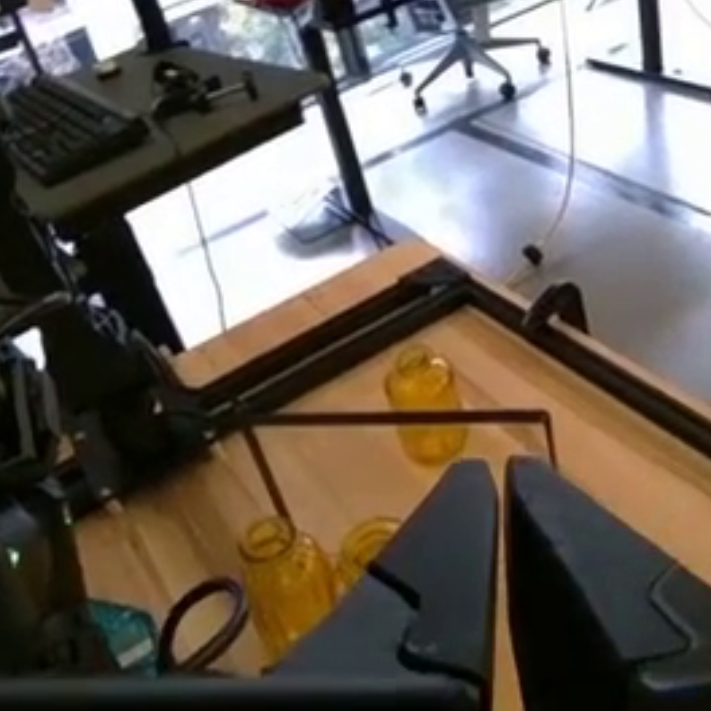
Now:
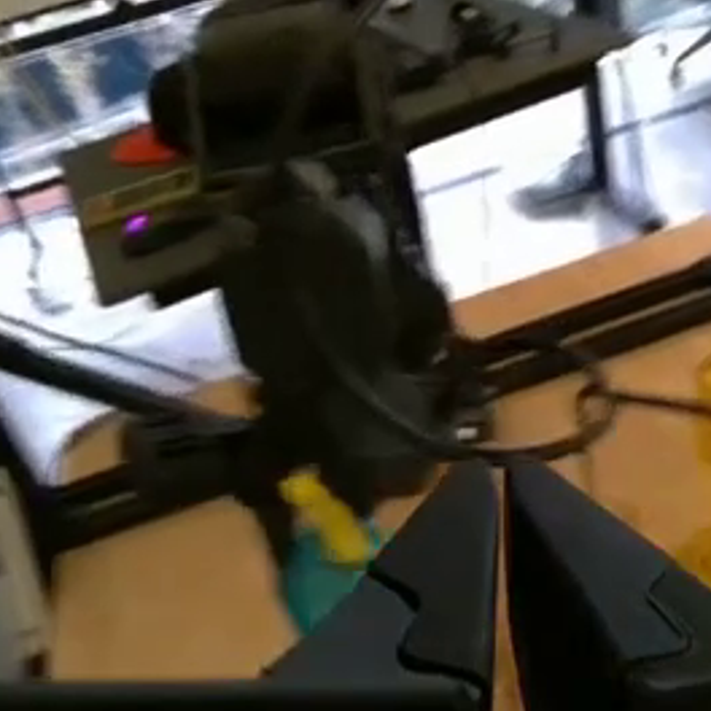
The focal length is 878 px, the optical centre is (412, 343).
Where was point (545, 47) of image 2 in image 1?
[244, 97]
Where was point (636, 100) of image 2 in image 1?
[386, 131]
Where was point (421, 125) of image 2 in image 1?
[129, 187]
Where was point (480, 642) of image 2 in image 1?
on the gripper
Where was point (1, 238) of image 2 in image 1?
out of view
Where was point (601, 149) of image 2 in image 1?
[359, 181]
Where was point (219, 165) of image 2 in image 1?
moved
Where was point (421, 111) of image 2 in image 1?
[128, 174]
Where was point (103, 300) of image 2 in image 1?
out of view
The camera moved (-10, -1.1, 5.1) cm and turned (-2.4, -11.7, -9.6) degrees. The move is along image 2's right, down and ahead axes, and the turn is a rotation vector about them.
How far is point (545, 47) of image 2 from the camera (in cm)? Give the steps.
Same point in image 1: (244, 97)
Lens distortion: small
With the camera's turn undone = (244, 97) rotated by (2.4, 11.7, 9.6) degrees = (470, 51)
Parallax in x = 470 − 545 = -75 px
Pixels from centre = 470 − 412 = 58 px
Depth = (focal length × move right − pixels from centre × move ahead) ÷ parallax = (878 × (-10) − 58 × 5.1) ÷ (-75) = (-8780 − 295.8) ÷ (-75) = -9075.8 ÷ (-75) = 121.0 cm
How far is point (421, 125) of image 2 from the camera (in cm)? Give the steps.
Same point in image 1: (129, 187)
Lens distortion: small
With the camera's turn undone = (129, 187) rotated by (2.4, 11.7, 9.6) degrees = (346, 127)
Parallax in x = 346 − 421 = -75 px
Pixels from centre = 346 − 412 = -66 px
Depth = (focal length × move right − pixels from centre × move ahead) ÷ parallax = (878 × (-10) − (-66) × 5.1) ÷ (-75) = (-8780 − (-336.6)) ÷ (-75) = -8443.4 ÷ (-75) = 112.6 cm
